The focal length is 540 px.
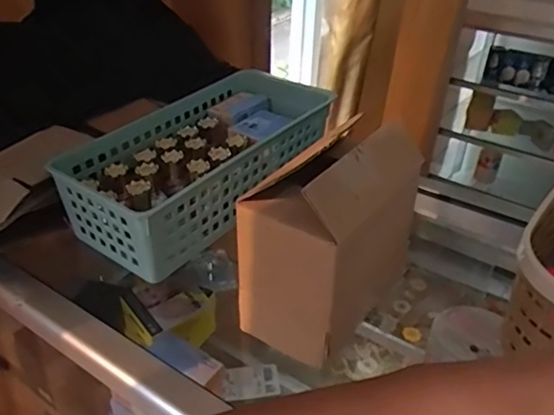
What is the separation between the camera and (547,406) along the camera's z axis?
0.27 meters

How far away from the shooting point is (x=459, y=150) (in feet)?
7.11

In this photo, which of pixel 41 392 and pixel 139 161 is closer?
pixel 139 161

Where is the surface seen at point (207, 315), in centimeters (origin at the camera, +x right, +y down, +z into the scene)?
(-8.5, 13.2, 65.8)

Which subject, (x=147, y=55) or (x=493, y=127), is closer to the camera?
(x=147, y=55)

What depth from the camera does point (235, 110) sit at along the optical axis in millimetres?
616

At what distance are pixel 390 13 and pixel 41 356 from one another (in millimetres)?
1000

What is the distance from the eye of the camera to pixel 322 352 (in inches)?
15.86

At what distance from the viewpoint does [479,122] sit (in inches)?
72.84

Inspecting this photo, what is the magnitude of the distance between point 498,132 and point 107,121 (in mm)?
1531

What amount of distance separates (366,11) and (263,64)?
14.10 inches

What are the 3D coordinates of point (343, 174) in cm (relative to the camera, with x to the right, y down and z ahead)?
(4.3, -2.2, 36.1)

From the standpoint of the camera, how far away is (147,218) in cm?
42.6

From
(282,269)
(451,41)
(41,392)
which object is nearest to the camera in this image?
(282,269)

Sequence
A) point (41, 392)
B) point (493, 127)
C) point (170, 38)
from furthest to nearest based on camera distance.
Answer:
point (493, 127)
point (170, 38)
point (41, 392)

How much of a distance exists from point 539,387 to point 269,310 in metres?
0.19

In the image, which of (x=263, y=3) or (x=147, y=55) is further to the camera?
(x=263, y=3)

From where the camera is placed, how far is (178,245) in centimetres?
48.6

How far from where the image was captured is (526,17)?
169.1 centimetres

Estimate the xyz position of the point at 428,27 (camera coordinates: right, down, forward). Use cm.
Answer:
(41.6, -49.6, 152.9)

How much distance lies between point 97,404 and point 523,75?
1496 millimetres

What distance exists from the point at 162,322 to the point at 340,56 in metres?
0.82

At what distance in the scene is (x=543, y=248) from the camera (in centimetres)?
50.5
